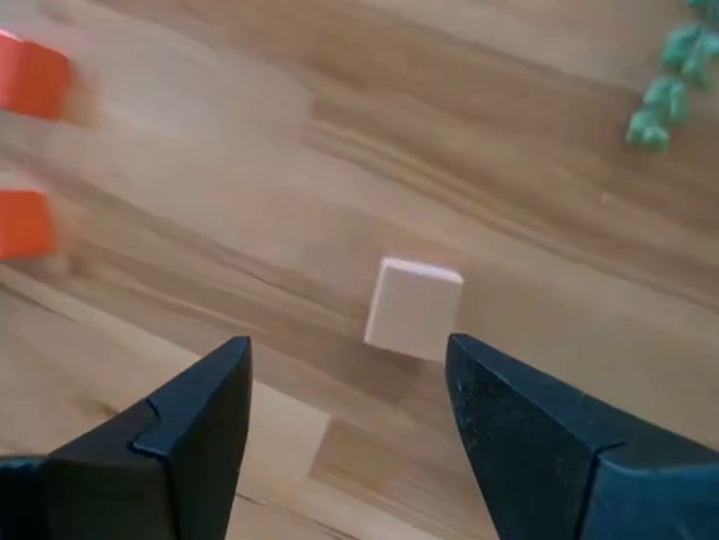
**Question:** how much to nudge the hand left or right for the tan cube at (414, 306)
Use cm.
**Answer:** Right 2.7 cm.

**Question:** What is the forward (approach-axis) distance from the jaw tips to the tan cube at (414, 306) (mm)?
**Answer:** 65 mm.

